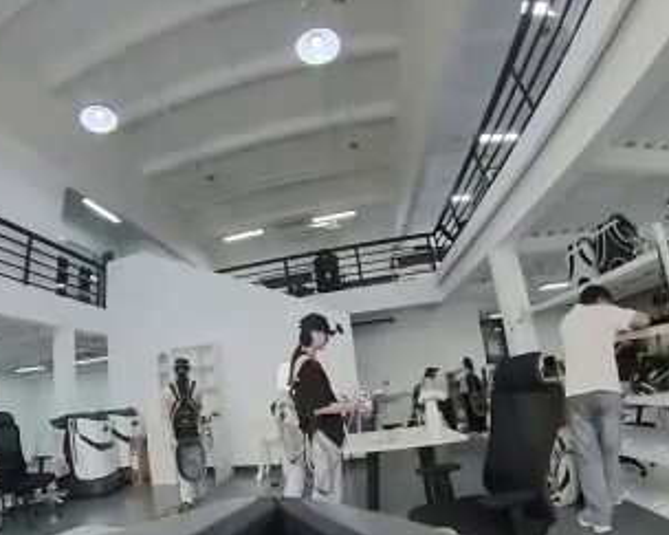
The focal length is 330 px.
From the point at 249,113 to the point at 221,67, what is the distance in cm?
110.2

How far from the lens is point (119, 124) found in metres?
5.119

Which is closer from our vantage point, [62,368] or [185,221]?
[62,368]

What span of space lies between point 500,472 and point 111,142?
287.20 inches

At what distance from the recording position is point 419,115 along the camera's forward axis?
5474 millimetres

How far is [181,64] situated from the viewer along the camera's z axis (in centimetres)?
455.2

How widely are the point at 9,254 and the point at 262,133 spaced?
4.760 m

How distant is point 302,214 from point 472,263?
17.084 ft

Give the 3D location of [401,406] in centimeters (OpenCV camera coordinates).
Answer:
(129.3, 249.6, 567.7)

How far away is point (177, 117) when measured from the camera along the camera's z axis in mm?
5462

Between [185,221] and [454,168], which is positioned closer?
[454,168]

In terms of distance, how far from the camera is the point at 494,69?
4614 mm

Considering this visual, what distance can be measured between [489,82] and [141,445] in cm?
731.4

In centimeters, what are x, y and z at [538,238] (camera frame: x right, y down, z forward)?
(251.9, -42.3, 390.6)

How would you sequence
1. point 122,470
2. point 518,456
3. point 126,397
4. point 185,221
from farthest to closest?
point 185,221
point 126,397
point 122,470
point 518,456

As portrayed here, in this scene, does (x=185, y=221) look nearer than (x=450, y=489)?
No

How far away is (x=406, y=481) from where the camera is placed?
3047 mm

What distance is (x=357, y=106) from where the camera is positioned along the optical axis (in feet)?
19.981

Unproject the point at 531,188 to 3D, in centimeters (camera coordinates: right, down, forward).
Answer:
(164.9, -70.3, 265.7)

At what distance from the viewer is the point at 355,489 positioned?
287.6 centimetres

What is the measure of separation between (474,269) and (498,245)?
83.0cm

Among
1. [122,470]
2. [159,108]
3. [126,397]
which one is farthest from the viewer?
[159,108]

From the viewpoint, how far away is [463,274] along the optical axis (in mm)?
4570
